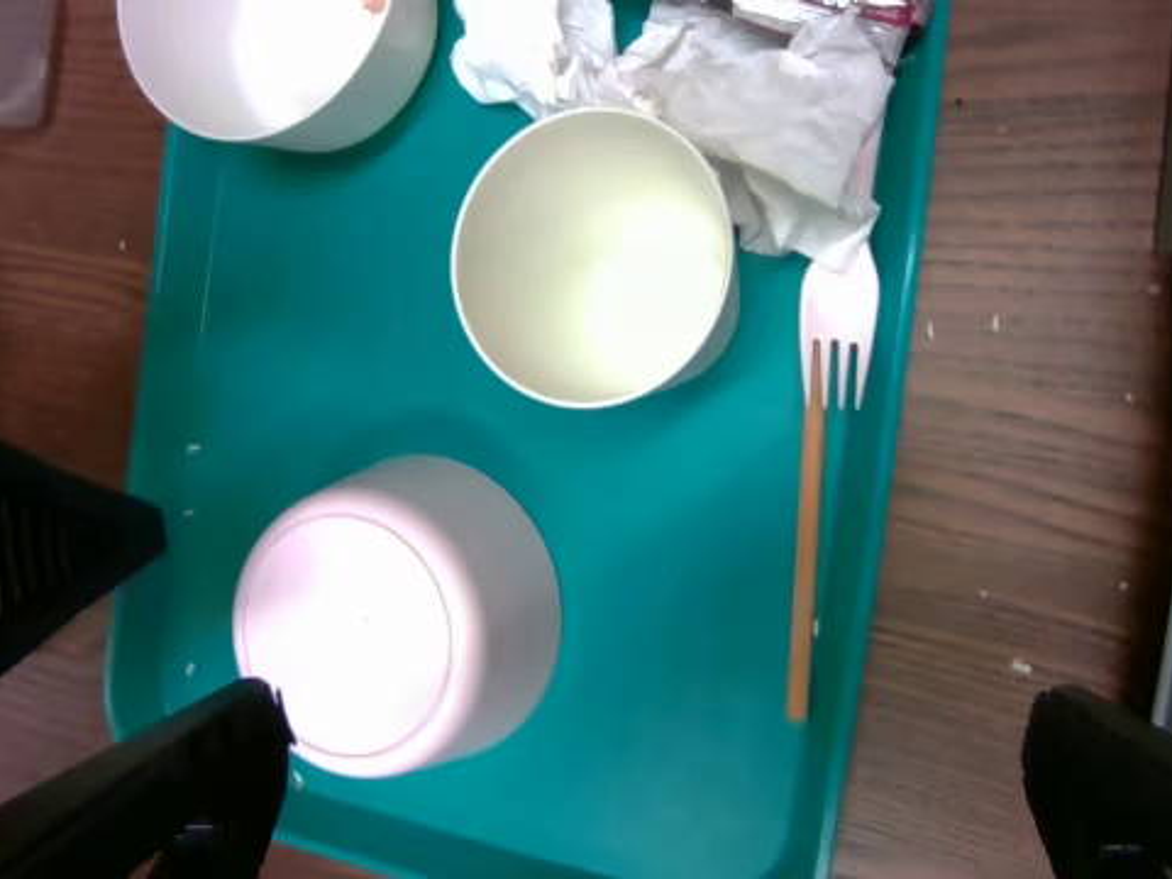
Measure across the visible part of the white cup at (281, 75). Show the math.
Real size: about 10.2 cm
Edges: (133, 75), (421, 75)
Size in the image = 421 - 133 = 288 px
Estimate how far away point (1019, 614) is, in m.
0.258
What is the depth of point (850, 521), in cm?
26.2
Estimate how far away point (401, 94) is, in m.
0.300
